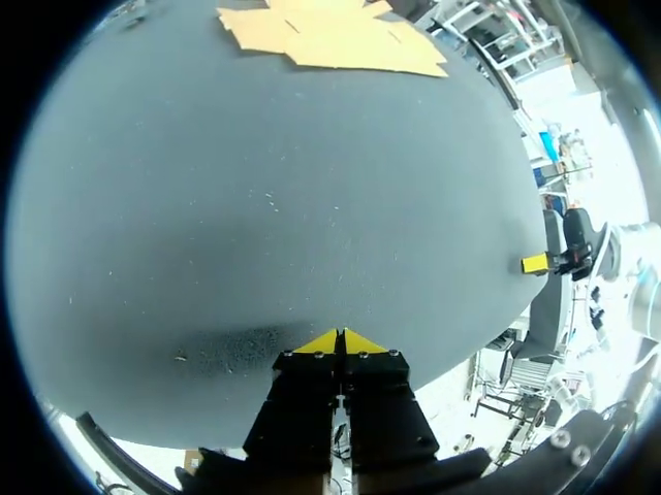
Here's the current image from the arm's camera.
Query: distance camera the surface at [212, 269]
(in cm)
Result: 11.1
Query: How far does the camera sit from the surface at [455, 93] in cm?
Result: 26.1
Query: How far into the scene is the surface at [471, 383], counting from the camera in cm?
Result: 133.6
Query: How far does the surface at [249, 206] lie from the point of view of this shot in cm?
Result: 12.3
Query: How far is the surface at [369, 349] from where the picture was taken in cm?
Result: 8.5
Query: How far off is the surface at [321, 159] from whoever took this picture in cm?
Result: 14.5
